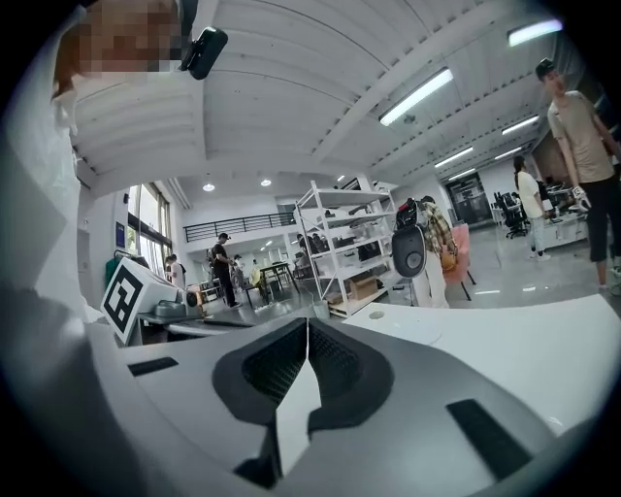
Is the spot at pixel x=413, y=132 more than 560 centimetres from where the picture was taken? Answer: no
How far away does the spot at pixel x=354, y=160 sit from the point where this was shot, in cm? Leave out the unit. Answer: 323.4
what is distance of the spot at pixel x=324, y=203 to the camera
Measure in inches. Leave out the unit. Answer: 98.9
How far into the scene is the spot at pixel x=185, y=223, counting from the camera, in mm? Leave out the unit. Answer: 6158
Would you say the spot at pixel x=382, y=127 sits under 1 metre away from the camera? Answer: no
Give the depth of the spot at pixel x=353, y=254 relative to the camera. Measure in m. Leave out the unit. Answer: 2.048
